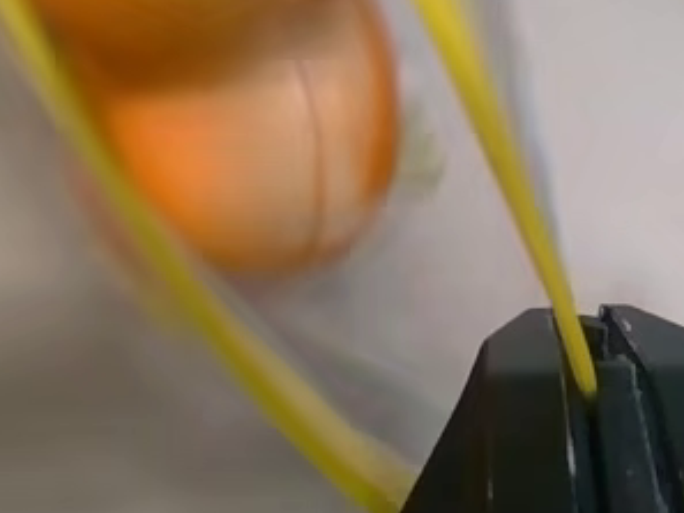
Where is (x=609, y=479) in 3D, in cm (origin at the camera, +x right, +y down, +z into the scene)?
(1.9, 1.6, 6.4)

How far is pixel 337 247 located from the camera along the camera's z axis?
0.400ft

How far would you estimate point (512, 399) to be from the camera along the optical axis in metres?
0.071

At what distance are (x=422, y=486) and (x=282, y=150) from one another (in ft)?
0.177

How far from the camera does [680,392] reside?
0.226ft

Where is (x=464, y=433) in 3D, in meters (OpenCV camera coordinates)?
(0.010, 0.014, 0.070)

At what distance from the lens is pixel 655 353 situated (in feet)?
0.245

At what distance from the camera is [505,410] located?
70mm

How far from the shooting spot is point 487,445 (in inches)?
2.65

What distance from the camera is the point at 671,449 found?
0.212 feet

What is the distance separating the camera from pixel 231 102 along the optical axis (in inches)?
4.23

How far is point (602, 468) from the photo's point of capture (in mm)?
65

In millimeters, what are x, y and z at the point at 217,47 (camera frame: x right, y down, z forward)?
(-13, -23, 103)
